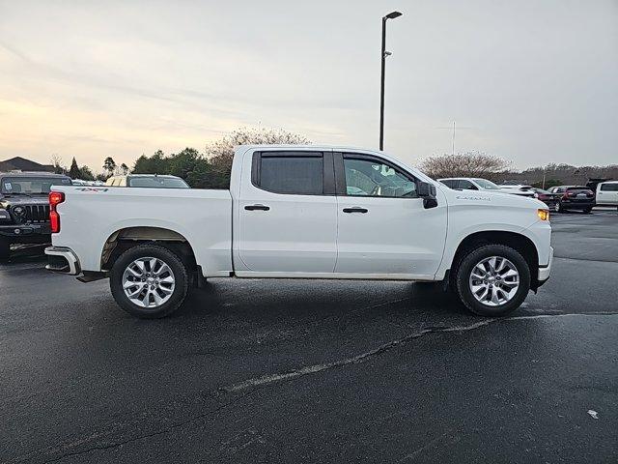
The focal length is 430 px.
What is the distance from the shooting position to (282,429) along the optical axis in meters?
2.85

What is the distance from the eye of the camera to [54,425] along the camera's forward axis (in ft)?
9.45

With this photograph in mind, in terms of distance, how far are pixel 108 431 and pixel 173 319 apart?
7.48ft

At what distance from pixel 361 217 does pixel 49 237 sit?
711 centimetres

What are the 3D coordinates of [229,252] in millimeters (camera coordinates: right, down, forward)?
(-930, 242, 5012)

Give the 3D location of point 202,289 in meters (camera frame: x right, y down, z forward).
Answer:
(-1.61, 0.87, 6.49)

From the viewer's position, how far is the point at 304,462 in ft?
8.28

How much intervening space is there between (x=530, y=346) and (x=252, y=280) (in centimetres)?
419

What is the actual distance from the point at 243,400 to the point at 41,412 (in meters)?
1.42

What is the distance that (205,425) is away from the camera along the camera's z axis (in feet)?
9.48

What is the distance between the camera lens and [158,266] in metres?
5.09

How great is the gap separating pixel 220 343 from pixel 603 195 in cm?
2993

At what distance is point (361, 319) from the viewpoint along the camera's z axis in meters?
5.07

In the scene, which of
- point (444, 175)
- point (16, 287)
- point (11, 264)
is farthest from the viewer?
point (444, 175)

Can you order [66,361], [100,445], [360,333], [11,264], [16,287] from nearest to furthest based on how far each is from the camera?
[100,445], [66,361], [360,333], [16,287], [11,264]

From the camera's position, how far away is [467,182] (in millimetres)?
19547

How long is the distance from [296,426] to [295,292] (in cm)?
349

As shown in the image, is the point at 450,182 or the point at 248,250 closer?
the point at 248,250

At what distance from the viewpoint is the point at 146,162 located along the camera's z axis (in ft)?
182

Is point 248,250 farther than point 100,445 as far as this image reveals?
Yes

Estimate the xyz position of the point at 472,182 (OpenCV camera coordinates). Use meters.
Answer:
(7.38, -2.24, 19.34)

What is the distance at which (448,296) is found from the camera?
613cm

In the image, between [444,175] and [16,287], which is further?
[444,175]
